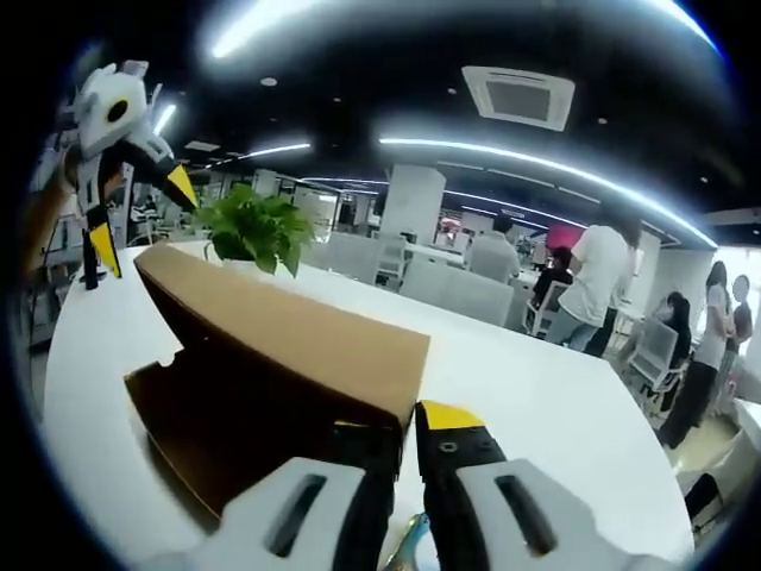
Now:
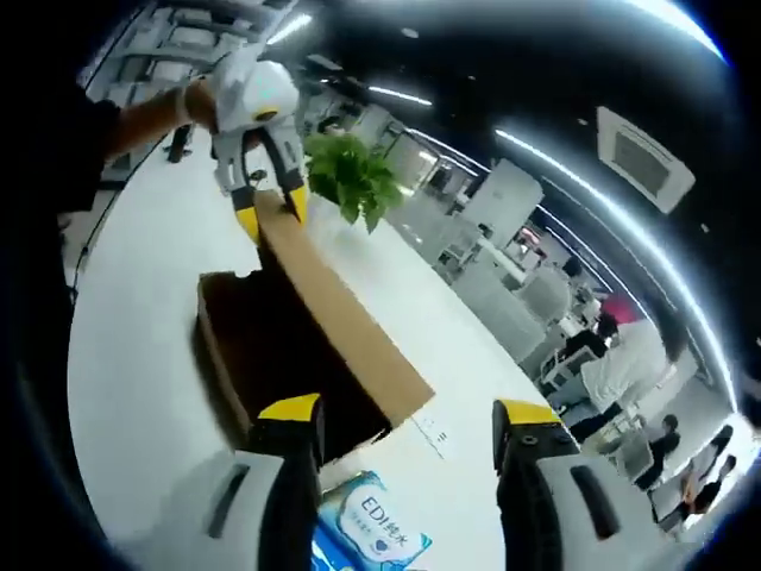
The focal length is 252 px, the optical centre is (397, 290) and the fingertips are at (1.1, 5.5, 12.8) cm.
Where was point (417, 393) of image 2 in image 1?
[410, 350]
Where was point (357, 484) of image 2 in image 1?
[416, 537]
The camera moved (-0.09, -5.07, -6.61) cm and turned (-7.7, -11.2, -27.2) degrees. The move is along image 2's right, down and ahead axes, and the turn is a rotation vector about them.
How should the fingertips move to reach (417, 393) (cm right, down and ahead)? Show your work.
In image 1: (410, 350)
Lens distortion: too large to triangulate
Depth ~ 16.4 cm
Right of the camera ~ 1.4 cm
Down from the camera ~ 7.1 cm
Offset = (right, down, depth) - fingertips = (1.4, 7.1, 16.4) - (1.1, 5.5, 12.8) = (0.3, 1.6, 3.6) cm
Between the fingers? no
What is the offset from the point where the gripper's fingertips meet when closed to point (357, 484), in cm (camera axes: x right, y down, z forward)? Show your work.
In image 1: (416, 537)
Lens distortion: too large to triangulate
Depth ~ 23.3 cm
Right of the camera ~ -4.8 cm
Down from the camera ~ 23.3 cm
Offset = (right, down, depth) - fingertips = (-4.8, 23.3, 23.3) - (1.1, 5.5, 12.8) = (-5.9, 17.8, 10.5) cm
Between the fingers? no
